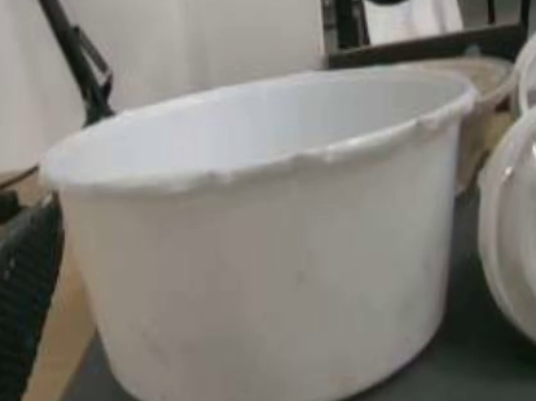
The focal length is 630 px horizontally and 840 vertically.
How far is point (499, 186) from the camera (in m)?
0.266
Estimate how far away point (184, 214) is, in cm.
24.1
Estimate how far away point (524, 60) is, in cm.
50.7
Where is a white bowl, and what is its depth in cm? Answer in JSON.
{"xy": [260, 228], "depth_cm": 24.2}
